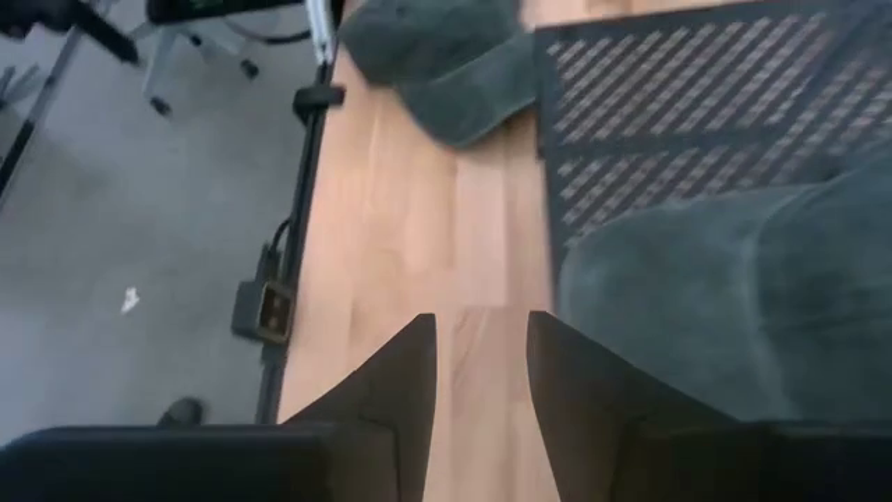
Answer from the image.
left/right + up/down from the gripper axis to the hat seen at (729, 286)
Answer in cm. 10.9 right and 2.3 down
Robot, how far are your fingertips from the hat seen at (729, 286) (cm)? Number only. 13.5
